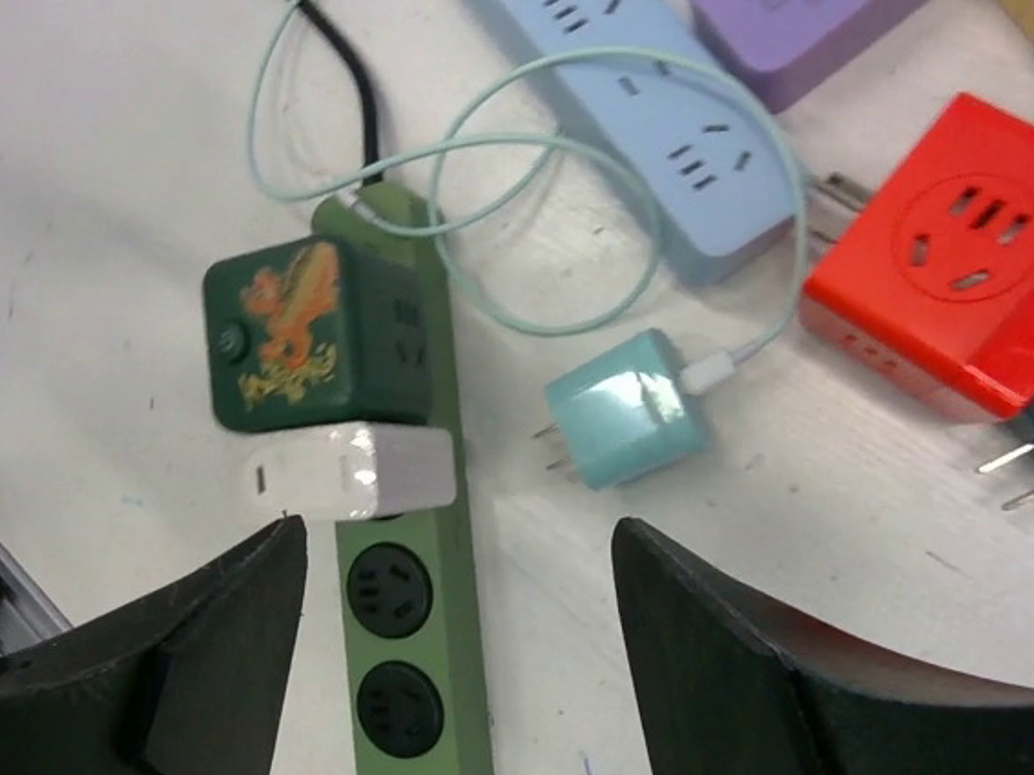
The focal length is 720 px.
Question: Rotate the picture 90 degrees clockwise: which edge, bottom or top, is the red cube socket now closer to?
Answer: bottom

Question: Suppose the robot spins its wrist half a turn around the camera's viewing axis. Would the green power strip then appear left or right of the teal charger?
Answer: right

Question: Suppose a cable pulls the red cube socket and the green power strip toward the lens at the same speed. Does the red cube socket arrive first?
Answer: yes

Question: If this were one lens of a stereo pair, which would show the larger disparity between left and right images: the red cube socket or the green power strip?
Answer: the red cube socket

Question: To get the red cube socket out of the picture by the shortest sideways route, do I slide it right or left?
Answer: right

Question: From the camera's viewpoint, would 'go right of the green power strip' be a good hint for finding the teal charger?
Answer: yes

